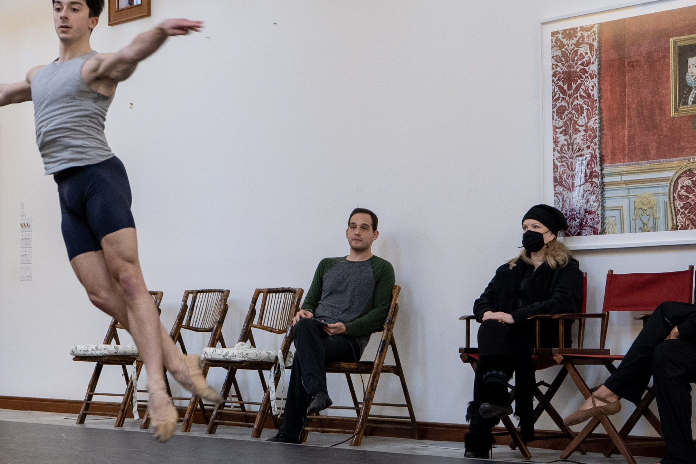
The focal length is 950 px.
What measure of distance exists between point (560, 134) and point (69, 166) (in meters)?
2.63

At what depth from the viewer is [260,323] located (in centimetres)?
554

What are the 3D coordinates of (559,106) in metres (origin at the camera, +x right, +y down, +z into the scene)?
(1.05, -0.62, 4.67)

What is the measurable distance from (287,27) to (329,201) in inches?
45.9

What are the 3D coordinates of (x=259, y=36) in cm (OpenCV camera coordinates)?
(-56, -125, 603)

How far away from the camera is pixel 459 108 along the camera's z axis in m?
5.05

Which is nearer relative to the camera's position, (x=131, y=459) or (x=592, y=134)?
(x=131, y=459)

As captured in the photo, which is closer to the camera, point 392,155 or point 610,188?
point 610,188

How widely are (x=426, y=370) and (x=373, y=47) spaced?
73.5 inches

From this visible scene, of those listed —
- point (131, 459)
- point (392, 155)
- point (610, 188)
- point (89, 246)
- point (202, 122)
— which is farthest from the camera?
point (202, 122)

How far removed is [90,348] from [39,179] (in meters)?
1.90

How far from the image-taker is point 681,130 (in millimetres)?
4315

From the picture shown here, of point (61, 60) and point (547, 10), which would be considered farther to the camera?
point (547, 10)

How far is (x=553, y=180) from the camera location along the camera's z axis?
15.3ft

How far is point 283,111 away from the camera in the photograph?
5873mm

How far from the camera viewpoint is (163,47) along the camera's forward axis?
21.7ft

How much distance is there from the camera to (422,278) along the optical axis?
515cm

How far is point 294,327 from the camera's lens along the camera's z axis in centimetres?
486

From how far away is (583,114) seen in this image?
4604 millimetres

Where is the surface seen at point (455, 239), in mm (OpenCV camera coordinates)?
(572, 40, 5016)

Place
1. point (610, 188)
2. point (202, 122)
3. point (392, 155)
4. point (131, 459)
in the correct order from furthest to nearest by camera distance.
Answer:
point (202, 122) → point (392, 155) → point (610, 188) → point (131, 459)

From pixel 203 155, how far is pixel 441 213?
192 centimetres

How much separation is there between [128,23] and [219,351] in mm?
2779
